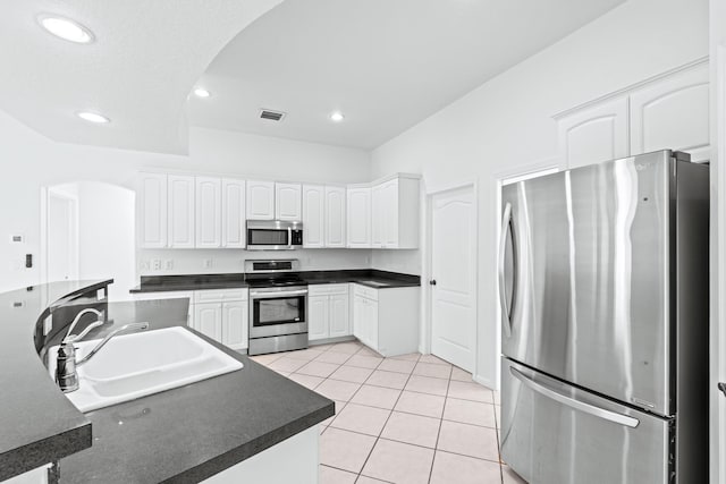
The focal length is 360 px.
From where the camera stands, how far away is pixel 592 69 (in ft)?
8.16

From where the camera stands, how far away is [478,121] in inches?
139

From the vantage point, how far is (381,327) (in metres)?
4.30

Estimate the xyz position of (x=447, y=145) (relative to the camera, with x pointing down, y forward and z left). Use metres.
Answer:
(-1.09, 4.02, -0.96)

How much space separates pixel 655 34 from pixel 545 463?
253 cm

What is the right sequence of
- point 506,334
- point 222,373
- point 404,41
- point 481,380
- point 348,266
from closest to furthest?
1. point 222,373
2. point 506,334
3. point 404,41
4. point 481,380
5. point 348,266

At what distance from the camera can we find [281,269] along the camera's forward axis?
507 centimetres

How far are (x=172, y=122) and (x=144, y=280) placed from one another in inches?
97.9

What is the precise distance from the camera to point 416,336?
14.9 ft

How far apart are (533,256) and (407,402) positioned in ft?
5.95

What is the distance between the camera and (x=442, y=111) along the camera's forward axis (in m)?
4.09

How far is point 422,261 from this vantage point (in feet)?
14.6

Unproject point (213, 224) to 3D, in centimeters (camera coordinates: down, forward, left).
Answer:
(-21, 442, 186)

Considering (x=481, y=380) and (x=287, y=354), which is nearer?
(x=481, y=380)

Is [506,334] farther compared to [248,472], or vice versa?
[506,334]

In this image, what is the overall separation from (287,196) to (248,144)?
0.96 meters

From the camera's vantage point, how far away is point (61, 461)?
79 centimetres

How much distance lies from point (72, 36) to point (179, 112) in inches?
39.2

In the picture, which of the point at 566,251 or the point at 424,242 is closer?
the point at 566,251

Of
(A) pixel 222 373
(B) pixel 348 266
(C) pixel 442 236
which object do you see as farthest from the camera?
(B) pixel 348 266

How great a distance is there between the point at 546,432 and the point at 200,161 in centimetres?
469

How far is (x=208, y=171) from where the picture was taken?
464 centimetres

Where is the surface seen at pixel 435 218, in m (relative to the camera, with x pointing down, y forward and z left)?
(-0.29, 4.37, -0.89)
